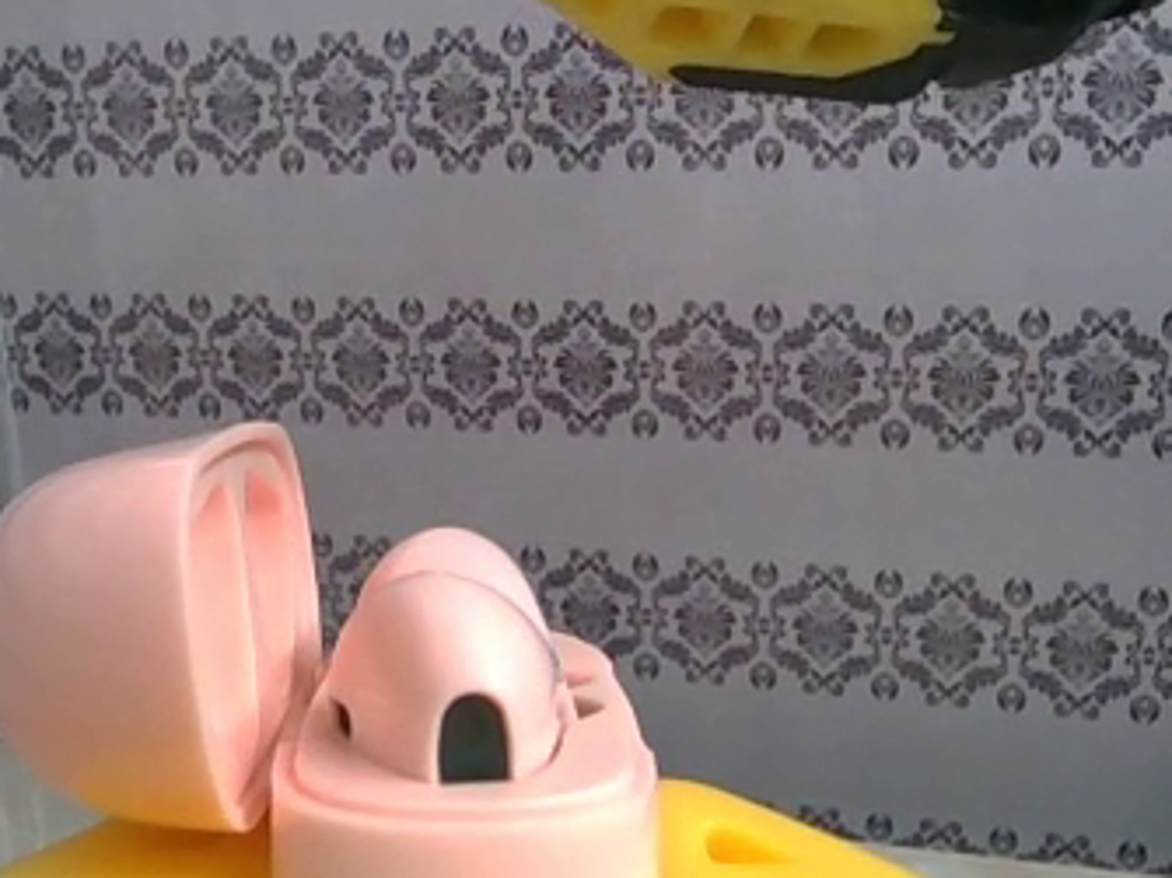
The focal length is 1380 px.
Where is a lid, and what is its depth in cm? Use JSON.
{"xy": [141, 599], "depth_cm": 6.9}
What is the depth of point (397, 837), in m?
0.063
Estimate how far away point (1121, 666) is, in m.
0.650
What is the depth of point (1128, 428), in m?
0.623
